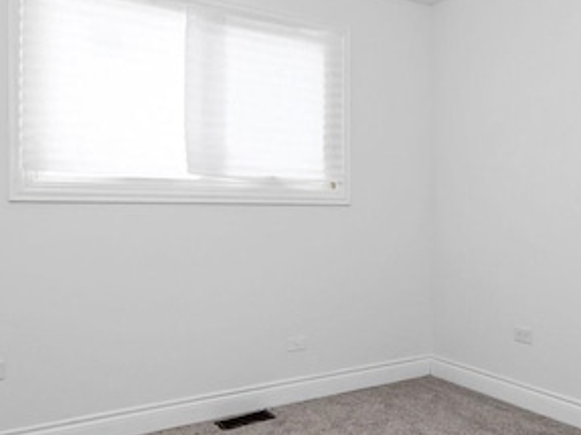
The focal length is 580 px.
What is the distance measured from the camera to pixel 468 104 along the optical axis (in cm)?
380

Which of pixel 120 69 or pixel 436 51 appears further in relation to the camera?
pixel 436 51

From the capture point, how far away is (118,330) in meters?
3.17

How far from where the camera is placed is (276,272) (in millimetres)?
3600

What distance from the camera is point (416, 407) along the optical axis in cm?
342

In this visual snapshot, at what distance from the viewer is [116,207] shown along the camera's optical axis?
125 inches

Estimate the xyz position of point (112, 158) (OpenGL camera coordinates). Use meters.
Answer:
(-0.90, 0.31, -3.16)

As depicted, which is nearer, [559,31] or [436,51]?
[559,31]

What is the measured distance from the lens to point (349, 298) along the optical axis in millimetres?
3840

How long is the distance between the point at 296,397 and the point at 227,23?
2279mm

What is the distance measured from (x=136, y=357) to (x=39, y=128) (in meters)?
1.25

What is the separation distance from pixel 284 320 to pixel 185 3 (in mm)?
1929

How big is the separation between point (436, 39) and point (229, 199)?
196cm

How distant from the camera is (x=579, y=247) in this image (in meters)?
3.00

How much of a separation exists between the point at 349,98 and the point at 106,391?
2.24 m

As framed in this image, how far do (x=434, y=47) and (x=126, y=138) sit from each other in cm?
228

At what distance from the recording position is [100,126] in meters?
3.13

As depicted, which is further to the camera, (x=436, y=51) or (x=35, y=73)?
(x=436, y=51)

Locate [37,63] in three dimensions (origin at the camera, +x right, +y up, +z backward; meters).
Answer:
(-1.20, 0.75, -3.00)

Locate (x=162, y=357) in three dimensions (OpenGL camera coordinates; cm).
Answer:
(-66, -75, -327)

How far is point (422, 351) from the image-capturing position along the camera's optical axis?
4105 millimetres
